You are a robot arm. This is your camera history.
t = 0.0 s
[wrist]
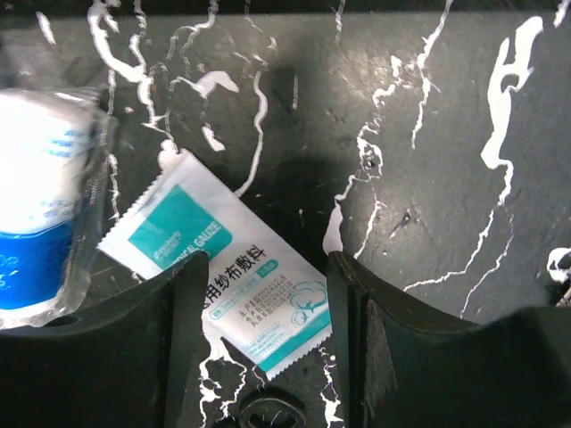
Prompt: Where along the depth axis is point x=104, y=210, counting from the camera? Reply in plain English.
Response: Maybe 147 millimetres.

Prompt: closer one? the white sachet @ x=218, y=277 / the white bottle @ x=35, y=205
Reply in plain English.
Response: the white bottle

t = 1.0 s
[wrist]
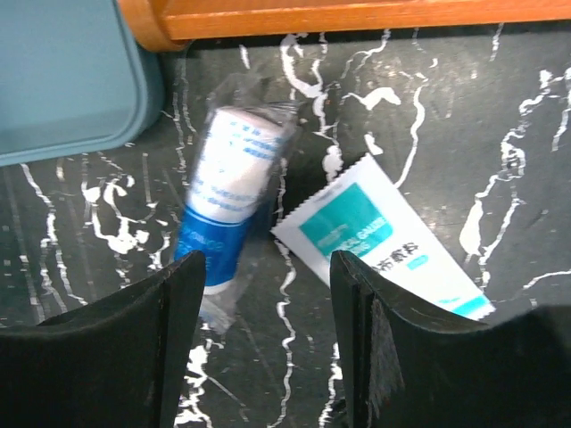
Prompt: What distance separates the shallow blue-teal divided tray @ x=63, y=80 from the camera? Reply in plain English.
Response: Approximately 165 millimetres.

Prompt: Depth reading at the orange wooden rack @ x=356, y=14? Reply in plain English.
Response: It's about 119 millimetres away.

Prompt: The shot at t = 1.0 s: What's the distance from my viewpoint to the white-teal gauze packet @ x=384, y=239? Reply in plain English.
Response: Close to 170 millimetres.

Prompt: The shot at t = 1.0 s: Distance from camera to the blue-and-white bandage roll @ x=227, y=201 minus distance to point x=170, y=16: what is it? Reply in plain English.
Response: 24 millimetres behind.

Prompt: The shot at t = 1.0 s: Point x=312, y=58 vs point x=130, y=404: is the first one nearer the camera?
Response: no

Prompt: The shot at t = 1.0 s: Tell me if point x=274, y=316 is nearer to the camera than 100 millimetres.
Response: no

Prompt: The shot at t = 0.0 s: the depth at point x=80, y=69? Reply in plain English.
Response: It's roughly 128 millimetres from the lens.

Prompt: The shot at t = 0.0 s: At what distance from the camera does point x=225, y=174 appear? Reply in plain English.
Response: I'd estimate 141 millimetres.

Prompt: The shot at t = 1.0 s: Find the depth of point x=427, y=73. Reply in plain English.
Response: I'd say 147 millimetres.

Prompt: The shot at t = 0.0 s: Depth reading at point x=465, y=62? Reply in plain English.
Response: Approximately 125 millimetres.

